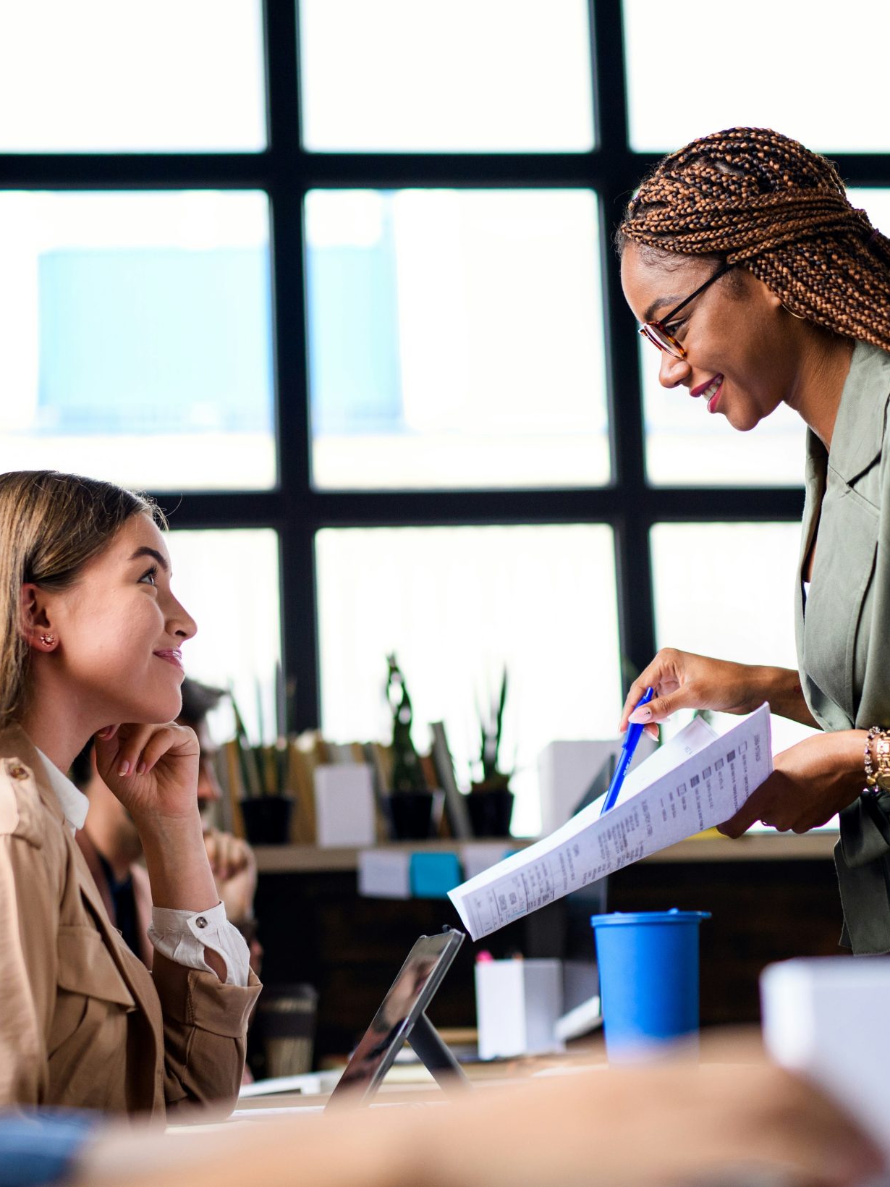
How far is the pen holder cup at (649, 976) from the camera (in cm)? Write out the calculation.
Opposite edges: (645, 912), (645, 1055)
Real size ≈ 13.9 cm
Apparent size = 1055 - 912 = 143 px
Focal length ≈ 1690 px
Depth = focal length · real size / apparent size = 1690 · 13.9 / 143 = 164.3 cm
